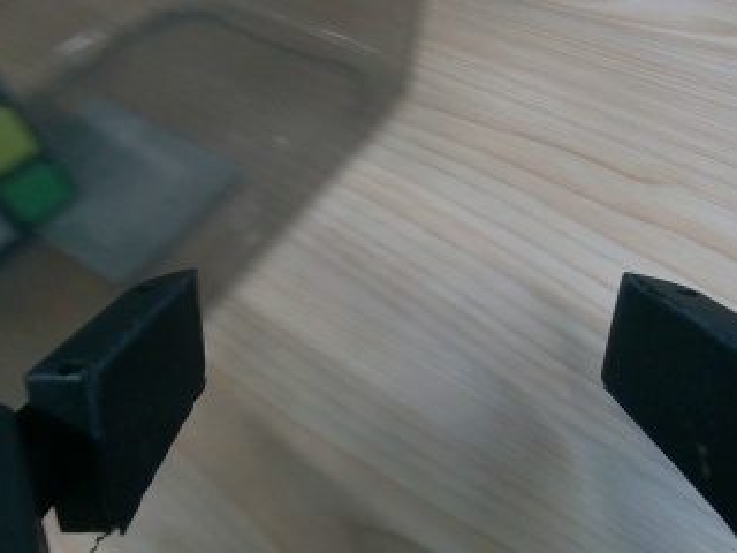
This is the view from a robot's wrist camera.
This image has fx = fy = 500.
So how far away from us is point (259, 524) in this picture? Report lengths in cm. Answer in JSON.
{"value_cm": 10.3}

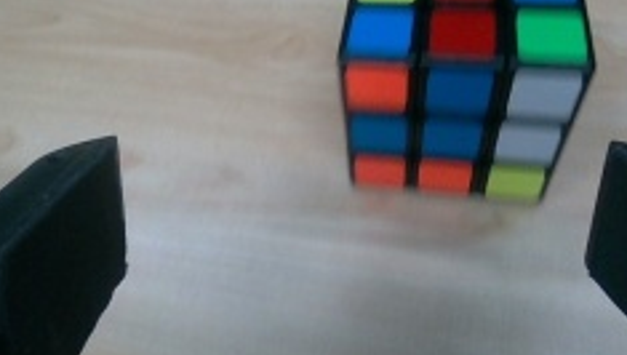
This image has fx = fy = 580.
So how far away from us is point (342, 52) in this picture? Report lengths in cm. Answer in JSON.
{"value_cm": 13.5}

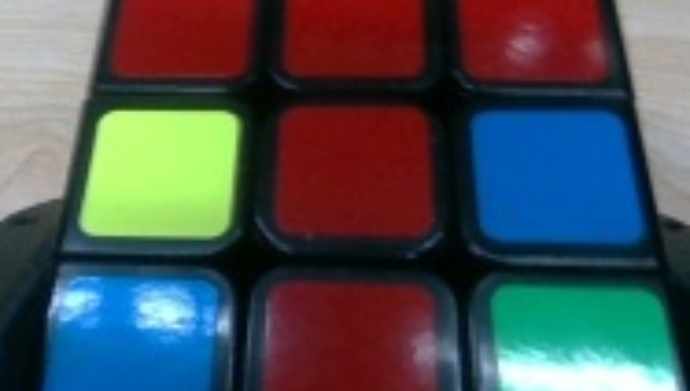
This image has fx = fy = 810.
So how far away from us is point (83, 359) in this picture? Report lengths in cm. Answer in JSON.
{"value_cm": 6.6}

